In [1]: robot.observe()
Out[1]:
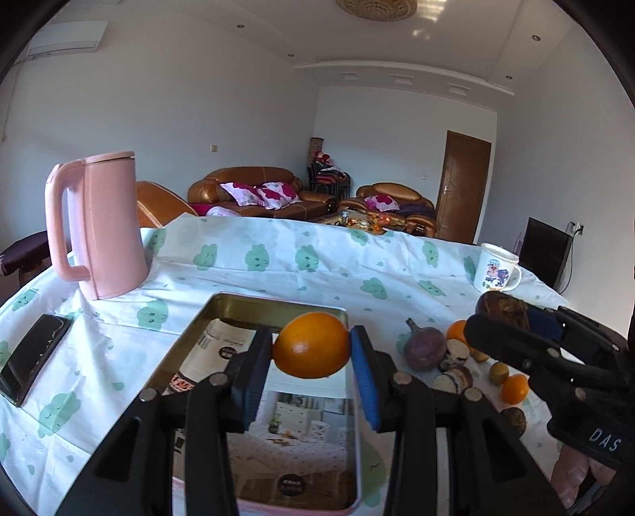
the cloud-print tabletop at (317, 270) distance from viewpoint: 0.443 m.
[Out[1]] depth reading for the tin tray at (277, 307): 0.260 m.
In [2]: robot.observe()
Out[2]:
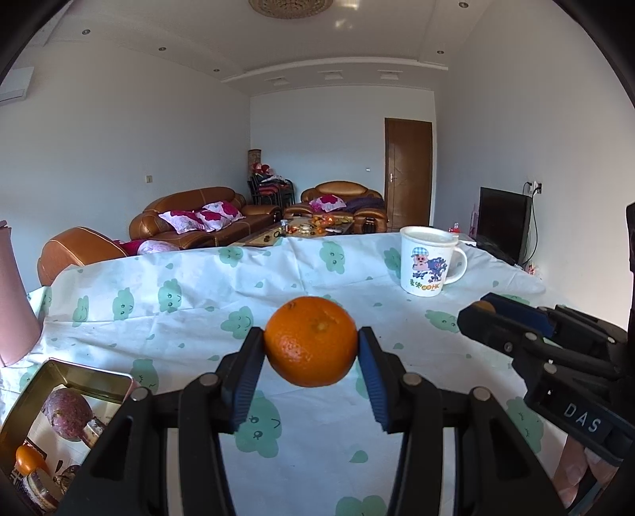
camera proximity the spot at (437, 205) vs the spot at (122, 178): The spot at (122, 178).
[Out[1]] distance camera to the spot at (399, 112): 3.582 m.
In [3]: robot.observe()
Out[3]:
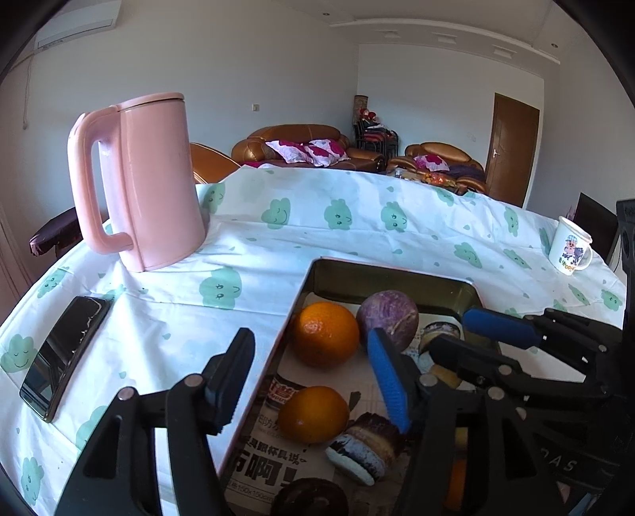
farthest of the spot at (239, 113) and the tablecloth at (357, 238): The spot at (239, 113).
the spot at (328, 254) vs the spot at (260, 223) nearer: The spot at (328, 254).
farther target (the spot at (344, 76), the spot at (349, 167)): The spot at (344, 76).
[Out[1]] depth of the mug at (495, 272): 0.401 m.
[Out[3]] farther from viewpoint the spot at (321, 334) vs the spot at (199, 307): The spot at (199, 307).
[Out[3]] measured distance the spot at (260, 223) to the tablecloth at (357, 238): 0.146 m.
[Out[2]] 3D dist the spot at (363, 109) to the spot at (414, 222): 2.302 m.
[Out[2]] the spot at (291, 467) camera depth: 0.131 m.
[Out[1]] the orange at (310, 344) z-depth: 0.109 m.
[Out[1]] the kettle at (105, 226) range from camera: 0.251 m.
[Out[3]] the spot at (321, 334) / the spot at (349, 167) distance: 2.858 m.
